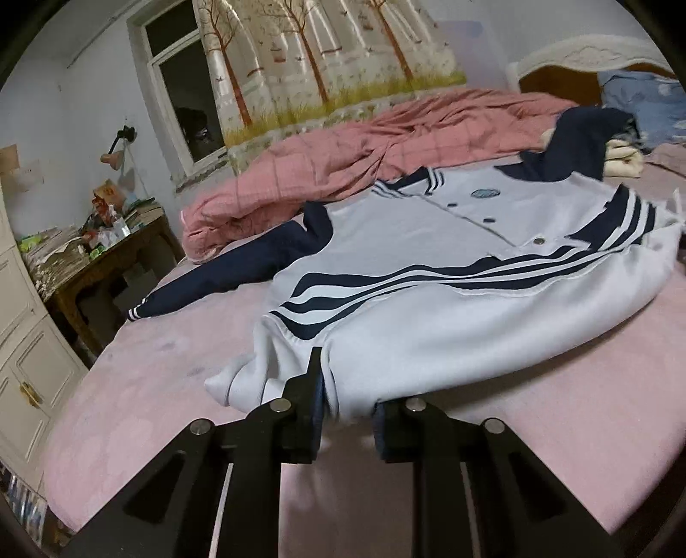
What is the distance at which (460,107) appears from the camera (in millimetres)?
727

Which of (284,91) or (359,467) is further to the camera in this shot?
(284,91)

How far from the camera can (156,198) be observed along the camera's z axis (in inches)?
50.29

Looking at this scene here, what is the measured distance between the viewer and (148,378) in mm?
266

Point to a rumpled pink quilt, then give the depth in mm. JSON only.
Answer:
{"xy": [365, 142], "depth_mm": 782}

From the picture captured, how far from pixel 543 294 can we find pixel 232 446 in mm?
166

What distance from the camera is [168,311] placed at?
0.44m

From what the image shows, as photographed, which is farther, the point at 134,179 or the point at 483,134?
the point at 134,179

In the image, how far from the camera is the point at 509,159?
1.945 ft

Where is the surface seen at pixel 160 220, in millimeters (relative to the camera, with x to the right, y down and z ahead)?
(-1078, -394, 1273)

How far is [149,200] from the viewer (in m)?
1.22

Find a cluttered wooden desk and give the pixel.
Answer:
(99, 253)

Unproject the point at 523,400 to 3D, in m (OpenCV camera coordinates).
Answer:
(0.105, 0.066, 0.115)

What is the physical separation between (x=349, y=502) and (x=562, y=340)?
5.43 inches

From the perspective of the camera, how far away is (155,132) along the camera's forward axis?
3.575 ft

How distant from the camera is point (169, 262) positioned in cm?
137.0

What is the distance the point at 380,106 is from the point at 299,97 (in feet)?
1.39

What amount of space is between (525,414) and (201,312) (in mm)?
428

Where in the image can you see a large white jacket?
(429, 275)

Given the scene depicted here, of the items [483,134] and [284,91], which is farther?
[284,91]

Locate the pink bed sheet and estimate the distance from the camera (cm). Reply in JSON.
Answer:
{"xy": [142, 378], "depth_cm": 27.0}
